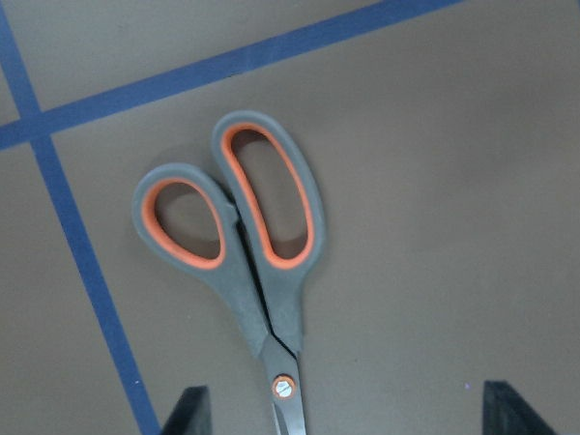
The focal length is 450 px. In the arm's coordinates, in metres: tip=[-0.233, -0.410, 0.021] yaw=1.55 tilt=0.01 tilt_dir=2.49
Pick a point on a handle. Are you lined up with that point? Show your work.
Handle: pixel (281, 275)
Going straight down, the gripper lands at: (338, 361)
Error right in the image ≈ -0.024 m
Error up in the image ≈ 0.039 m
Image right, in the arm's axes = (cos(yaw), sin(yaw)) = (cos(1.55), sin(1.55)) = (0.021, 1.000)
Image up, in the arm's axes = (-sin(yaw), cos(yaw)) = (-1.000, 0.021)
Move = error right × image right + error up × image up = -0.024 × (0.021, 1.000) + 0.039 × (-1.000, 0.021) = (-0.040, -0.023) m
Target = tip + move = (-0.233, -0.410) + (-0.040, -0.023) = (-0.273, -0.433) m
Distance to move = √((-0.040)² + (-0.023)²) = 0.046 m
Lined up (within 0.02 m)? 0.046 ≥ 0.02, so no
